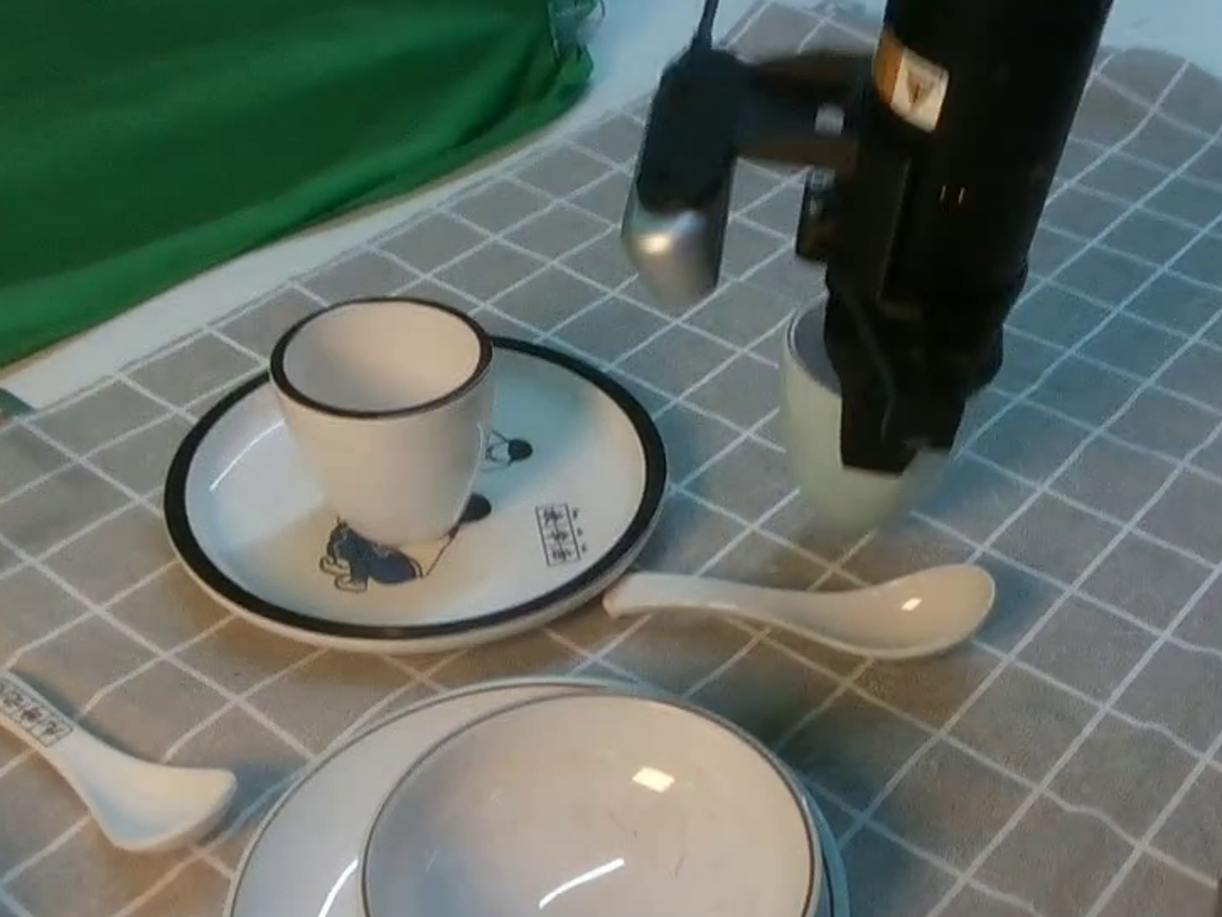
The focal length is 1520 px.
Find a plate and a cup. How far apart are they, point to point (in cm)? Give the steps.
Plate: at (348, 594), depth ≈ 56.4 cm
Cup: at (376, 366), depth ≈ 56.3 cm
Gap across the image ≈ 8.5 cm
Depth gap = 56.4 − 56.3 = 0.1 cm
Total distance = √(gap across the image² + depth gap²) = √(8.5² + 0.1²) = 8.5 cm
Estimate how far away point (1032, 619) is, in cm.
57.6
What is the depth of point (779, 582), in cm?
58.6
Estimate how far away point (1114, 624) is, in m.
0.58
